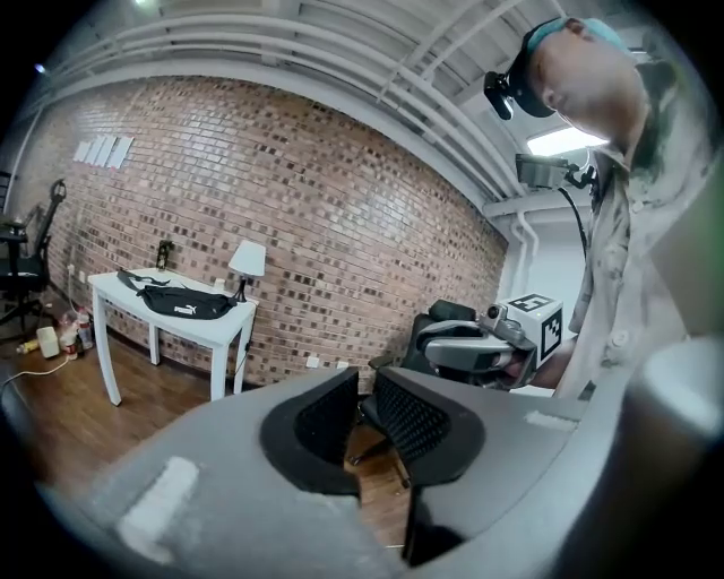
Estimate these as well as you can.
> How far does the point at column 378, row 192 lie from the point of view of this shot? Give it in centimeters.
About 126.7 cm from the camera.
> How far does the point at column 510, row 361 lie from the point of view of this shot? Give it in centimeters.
About 14.9 cm from the camera.
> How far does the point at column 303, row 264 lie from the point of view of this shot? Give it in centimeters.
About 114.3 cm from the camera.
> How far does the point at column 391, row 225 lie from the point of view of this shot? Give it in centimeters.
About 135.2 cm from the camera.
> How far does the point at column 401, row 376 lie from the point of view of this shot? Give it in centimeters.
About 9.3 cm from the camera.
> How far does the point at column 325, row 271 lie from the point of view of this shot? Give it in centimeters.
About 120.8 cm from the camera.
